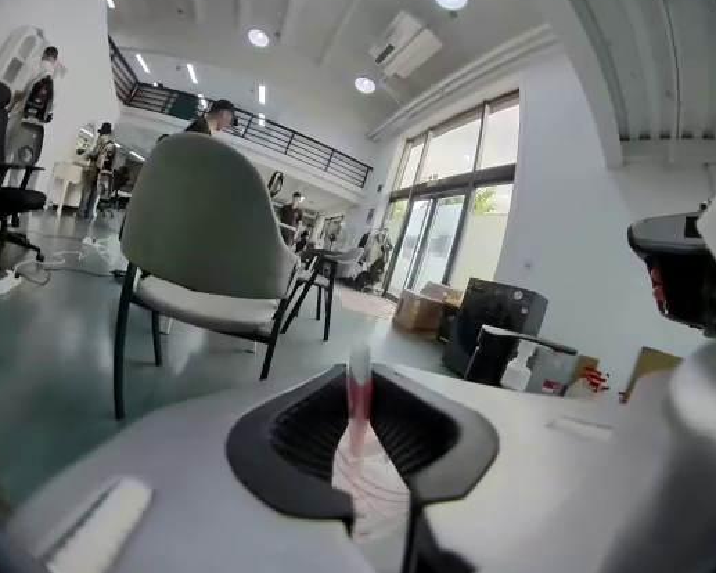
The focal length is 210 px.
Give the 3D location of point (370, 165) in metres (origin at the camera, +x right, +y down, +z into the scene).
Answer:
(0.378, -3.705, 5.736)

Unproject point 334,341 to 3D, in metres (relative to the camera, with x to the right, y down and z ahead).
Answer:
(-0.193, 0.452, 1.701)

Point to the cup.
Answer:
(374, 494)

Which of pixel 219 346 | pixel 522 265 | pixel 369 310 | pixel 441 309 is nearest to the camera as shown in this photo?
pixel 219 346

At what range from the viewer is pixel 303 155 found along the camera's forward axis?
485.2 centimetres

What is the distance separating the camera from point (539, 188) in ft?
6.106

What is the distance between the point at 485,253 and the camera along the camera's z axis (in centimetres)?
279.3

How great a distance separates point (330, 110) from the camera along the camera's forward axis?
15.015 feet

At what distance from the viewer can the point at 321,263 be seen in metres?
1.467

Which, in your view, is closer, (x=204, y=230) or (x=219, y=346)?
(x=204, y=230)

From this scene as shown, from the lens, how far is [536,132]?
1.828 m

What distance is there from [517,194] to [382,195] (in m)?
3.593

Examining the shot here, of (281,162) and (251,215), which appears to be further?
(281,162)

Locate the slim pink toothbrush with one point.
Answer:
(360, 400)

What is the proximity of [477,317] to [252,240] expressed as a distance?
179.4 cm

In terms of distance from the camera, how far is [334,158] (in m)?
5.234

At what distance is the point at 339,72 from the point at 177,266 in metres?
6.470

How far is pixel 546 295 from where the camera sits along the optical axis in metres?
1.751

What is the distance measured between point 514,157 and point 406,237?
2.644 meters
